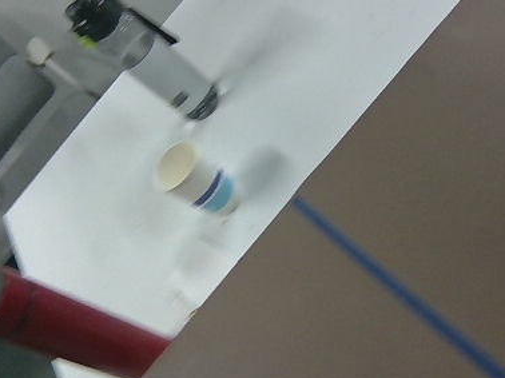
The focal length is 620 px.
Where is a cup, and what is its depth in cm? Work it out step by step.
Pixel: (187, 176)
Edge pixels: (163, 154), (229, 213)
Span in pixels = sqrt((229 - 163)^2 + (213 - 154)^2) = 89 px
Physical span: about 11.7 cm
Distance = focal length * physical span / span in pixels = 620 * 11.7 / 89 = 81.5 cm
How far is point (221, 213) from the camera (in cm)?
77.6
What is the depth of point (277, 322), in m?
0.50
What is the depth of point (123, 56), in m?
0.82
